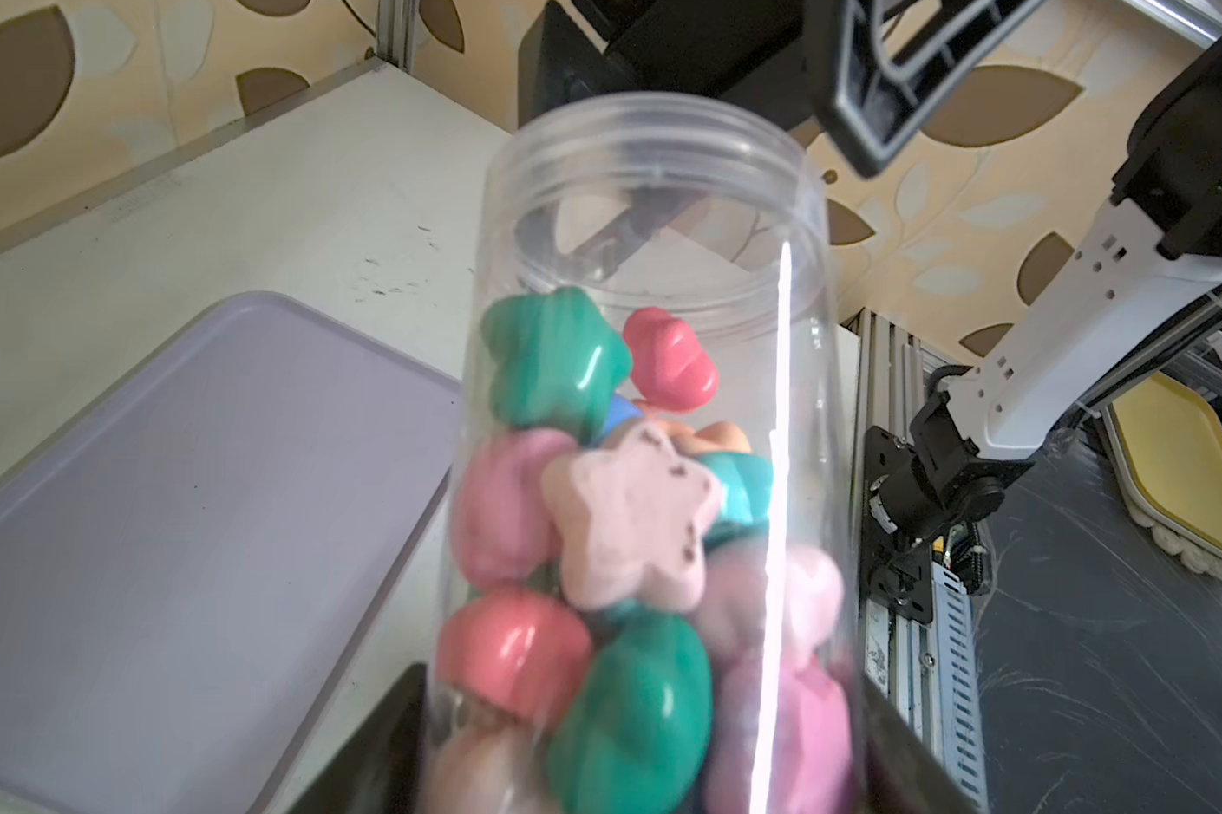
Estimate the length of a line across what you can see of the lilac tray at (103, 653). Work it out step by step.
Actual span ≈ 22.1 cm
Edges: (6, 478), (345, 668)
Apparent span = √((345 − 6)² + (668 − 478)²) = 389 px
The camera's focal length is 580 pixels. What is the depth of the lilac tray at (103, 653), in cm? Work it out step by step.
Distance = focal length × actual span / apparent span = 580 × 22.1 / 389 = 33.0 cm
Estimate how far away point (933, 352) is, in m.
0.802
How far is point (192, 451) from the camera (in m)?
0.387
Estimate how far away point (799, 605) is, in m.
0.080
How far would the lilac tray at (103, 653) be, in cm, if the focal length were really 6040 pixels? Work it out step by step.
Distance = focal length × actual span / apparent span = 6040 × 22.1 / 389 = 343.1 cm
